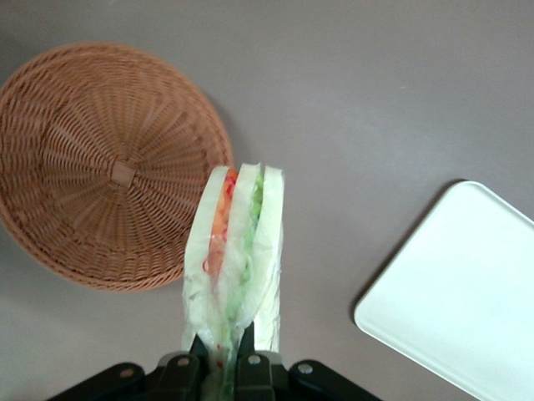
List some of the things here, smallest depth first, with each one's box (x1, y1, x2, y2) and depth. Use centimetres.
- brown wicker basket: [0, 43, 233, 291]; 40.7 cm
- white tray: [355, 181, 534, 401]; 48.1 cm

